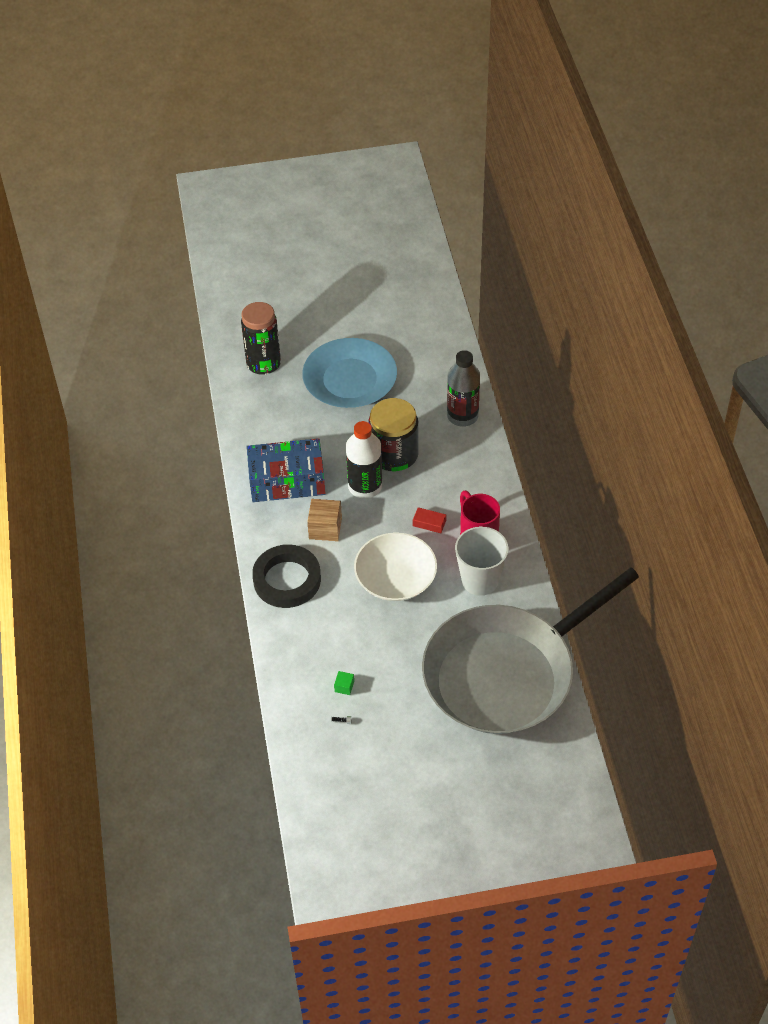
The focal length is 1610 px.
[request] How far from the camera would you say the pan located at (505, 663) is?
[reply] approx. 2.62 meters
[request] the camera and the jar located at (395, 433) less than 2 meters apart?
[reply] no
[request] If you measured straight from pixel (493, 503) to the jar located at (395, 433) with a ruler, what would you get?
[reply] approx. 0.22 meters
[request] Give me the depth of the plate located at (349, 372).
[reply] approx. 3.01 meters
[request] Tell me how far into the scene pixel (575, 611) sits, measured from the camera.
[reply] approx. 2.62 meters
